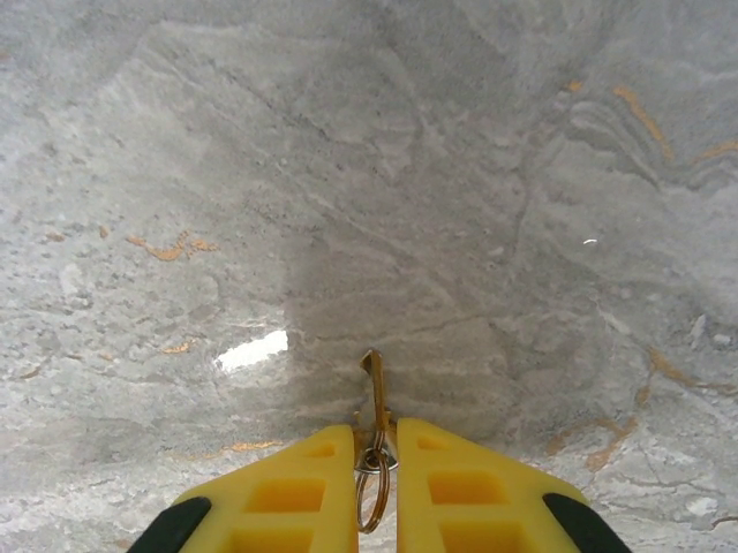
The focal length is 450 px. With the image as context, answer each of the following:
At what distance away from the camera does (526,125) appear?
67 millimetres

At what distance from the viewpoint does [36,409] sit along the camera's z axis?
0.328ft

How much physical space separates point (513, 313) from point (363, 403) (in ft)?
0.114

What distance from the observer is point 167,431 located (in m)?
0.099

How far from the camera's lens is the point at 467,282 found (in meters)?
0.078

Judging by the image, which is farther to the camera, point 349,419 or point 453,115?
point 349,419

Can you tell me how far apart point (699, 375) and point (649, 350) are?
11 mm

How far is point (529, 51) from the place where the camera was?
6.3cm

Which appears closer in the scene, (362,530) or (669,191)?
(669,191)

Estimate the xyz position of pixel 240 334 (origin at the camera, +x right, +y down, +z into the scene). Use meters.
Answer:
(-0.025, 0.011, 0.087)

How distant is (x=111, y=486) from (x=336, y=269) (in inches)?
3.26

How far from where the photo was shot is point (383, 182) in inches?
2.86

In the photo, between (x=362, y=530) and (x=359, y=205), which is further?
(x=362, y=530)

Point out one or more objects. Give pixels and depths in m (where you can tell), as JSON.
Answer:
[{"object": "ring", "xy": [371, 489]}, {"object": "key", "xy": [378, 393], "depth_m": 0.090}]

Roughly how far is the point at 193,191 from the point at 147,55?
0.021 metres

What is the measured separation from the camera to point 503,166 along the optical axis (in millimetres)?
70

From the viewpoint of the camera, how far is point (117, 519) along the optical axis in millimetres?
113

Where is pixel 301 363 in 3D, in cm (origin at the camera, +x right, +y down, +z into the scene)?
(-1.4, 1.7, 8.8)
